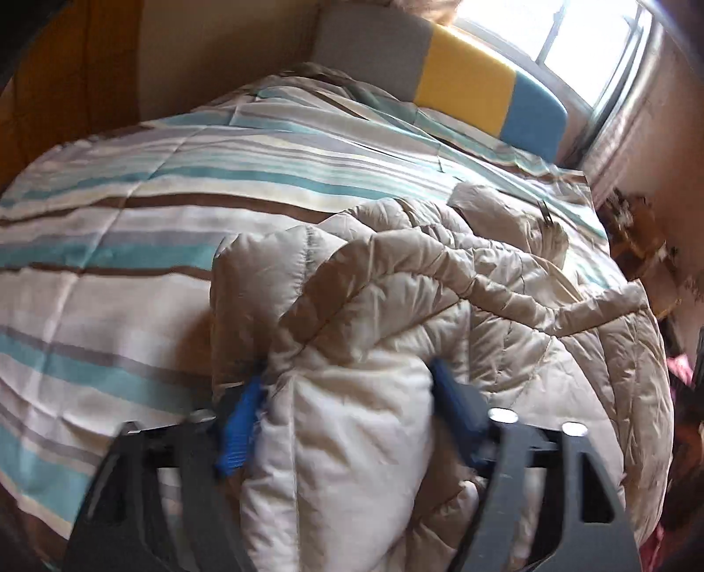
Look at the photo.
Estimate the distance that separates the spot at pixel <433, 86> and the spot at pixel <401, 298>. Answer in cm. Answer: 96.2
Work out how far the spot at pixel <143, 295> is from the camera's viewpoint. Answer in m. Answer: 0.153
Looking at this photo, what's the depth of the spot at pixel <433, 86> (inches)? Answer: 27.6
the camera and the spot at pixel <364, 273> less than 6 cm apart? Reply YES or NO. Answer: NO
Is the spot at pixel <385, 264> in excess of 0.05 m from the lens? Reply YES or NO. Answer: YES
